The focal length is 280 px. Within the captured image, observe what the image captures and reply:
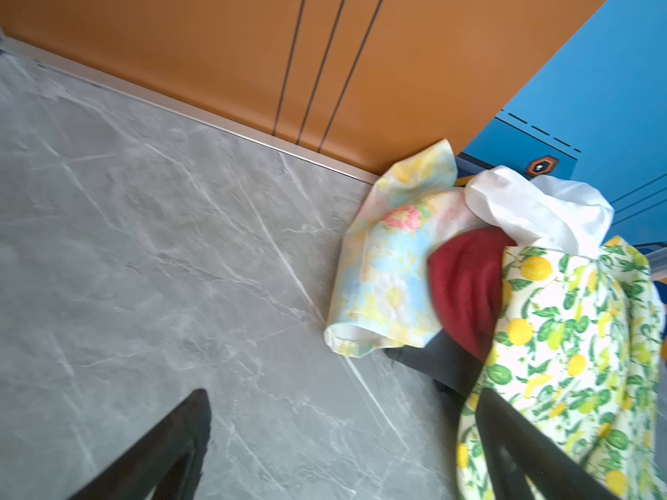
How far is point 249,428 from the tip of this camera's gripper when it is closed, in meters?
0.21

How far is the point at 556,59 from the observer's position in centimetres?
30.7

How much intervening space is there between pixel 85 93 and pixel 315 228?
0.980ft

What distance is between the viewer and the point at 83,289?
26.0cm

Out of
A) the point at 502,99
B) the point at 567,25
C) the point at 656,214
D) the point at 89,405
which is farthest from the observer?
the point at 656,214

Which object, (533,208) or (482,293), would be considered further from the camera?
(533,208)

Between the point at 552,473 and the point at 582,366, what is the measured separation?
296 mm

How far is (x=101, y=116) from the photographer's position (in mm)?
329

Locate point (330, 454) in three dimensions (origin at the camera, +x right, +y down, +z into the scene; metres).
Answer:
(-0.002, 0.185, 0.274)

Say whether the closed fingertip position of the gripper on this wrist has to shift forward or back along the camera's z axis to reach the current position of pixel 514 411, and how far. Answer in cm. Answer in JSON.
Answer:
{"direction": "back", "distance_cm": 1.8}

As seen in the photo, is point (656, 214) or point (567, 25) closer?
point (567, 25)

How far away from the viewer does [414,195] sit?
0.43m

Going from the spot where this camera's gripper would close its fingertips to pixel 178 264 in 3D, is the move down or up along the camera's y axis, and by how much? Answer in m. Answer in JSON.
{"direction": "up", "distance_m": 0.036}

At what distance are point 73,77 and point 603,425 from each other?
72.0cm

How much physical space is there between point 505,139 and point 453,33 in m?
0.17

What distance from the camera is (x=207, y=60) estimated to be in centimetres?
35.1

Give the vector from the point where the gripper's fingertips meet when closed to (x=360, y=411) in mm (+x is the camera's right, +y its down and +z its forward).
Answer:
(26, 110, 204)

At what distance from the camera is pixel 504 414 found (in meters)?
0.08

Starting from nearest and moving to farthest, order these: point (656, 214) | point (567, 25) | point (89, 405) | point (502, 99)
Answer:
point (89, 405) → point (567, 25) → point (502, 99) → point (656, 214)

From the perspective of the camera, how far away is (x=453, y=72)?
1.087ft

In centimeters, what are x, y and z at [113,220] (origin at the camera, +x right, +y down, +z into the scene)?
(-21.8, -2.7, 29.0)

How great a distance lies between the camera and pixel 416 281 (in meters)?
0.32

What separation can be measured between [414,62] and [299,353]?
13.42 inches

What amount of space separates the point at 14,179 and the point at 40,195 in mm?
25

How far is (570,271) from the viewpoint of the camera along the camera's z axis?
0.24m

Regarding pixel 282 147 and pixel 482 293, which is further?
pixel 282 147

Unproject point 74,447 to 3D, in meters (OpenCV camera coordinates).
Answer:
(-0.192, 0.138, 0.220)
